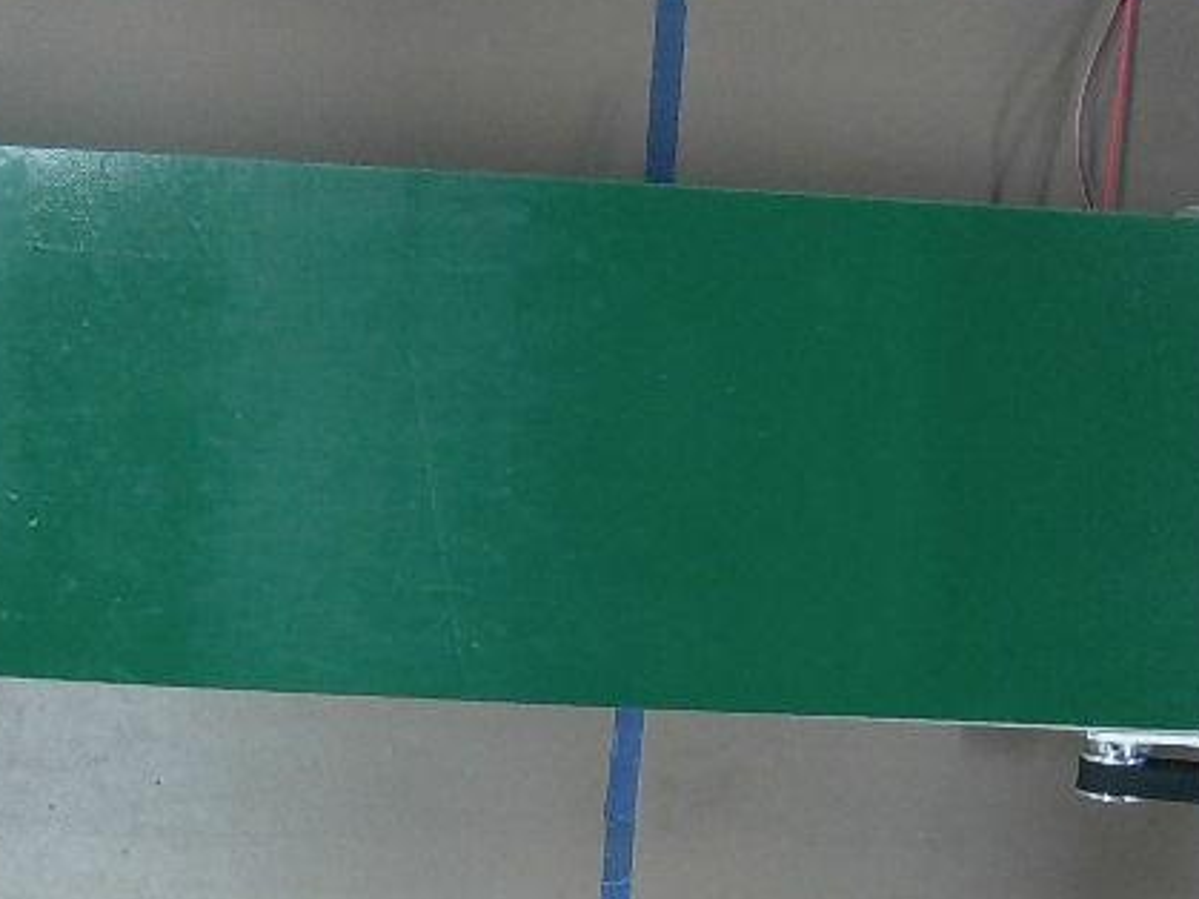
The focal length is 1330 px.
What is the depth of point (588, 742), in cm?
46.3
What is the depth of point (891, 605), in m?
0.387
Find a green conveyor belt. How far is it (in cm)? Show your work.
Location: (78, 416)
Edge pixels: (538, 699), (564, 185)
Size in pixels = √((564 - 538)² + (699 - 185)²) = 515 px
Real size ≈ 14.5 cm
Depth = focal length × real size / size in pixels = 1330 × 14.5 / 515 = 37.4 cm
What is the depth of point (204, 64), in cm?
43.1
